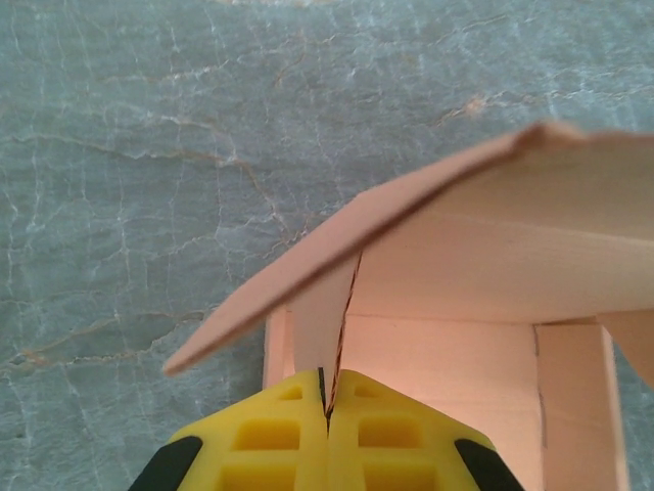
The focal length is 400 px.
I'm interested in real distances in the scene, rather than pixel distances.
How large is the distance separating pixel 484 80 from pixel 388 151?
0.093 meters

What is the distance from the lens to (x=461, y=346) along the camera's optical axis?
19.2cm

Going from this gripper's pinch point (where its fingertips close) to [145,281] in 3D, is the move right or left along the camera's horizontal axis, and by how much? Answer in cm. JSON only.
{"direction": "left", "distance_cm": 8.2}

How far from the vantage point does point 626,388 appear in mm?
232

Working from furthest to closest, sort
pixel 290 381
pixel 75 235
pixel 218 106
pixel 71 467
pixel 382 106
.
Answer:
pixel 382 106 > pixel 218 106 > pixel 75 235 > pixel 71 467 > pixel 290 381

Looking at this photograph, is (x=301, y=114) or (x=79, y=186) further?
(x=301, y=114)

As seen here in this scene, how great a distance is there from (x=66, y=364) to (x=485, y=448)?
6.76 inches

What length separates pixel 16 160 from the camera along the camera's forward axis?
7.16 inches

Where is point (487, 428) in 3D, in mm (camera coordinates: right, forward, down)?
(78, 187, 85)

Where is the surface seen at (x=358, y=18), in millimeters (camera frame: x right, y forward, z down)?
(22, 248, -141)

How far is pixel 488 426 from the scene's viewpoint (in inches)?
7.38

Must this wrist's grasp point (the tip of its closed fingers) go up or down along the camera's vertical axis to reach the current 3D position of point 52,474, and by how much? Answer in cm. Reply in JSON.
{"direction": "down", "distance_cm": 5.6}

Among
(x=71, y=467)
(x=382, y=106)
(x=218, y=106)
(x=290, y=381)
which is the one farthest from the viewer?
(x=382, y=106)

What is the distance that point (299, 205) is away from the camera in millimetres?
210

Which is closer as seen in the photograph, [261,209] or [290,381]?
[290,381]

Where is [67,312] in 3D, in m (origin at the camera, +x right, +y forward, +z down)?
(-0.110, 0.173, 0.029)

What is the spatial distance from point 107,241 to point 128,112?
0.067 metres

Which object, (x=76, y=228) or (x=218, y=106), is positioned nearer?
(x=76, y=228)

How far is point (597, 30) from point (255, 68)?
0.868 feet

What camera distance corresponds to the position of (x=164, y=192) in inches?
7.66

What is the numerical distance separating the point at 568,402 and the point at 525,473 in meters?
0.039

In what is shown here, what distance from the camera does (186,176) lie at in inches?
7.84

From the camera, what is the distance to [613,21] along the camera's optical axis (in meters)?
0.307

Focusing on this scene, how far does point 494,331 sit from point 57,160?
0.224 m

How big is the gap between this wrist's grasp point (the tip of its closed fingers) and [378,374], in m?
0.095

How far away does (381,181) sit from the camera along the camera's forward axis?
0.225 metres

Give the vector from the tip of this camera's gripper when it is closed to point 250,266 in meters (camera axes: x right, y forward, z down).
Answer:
(-0.036, 0.103, -0.025)
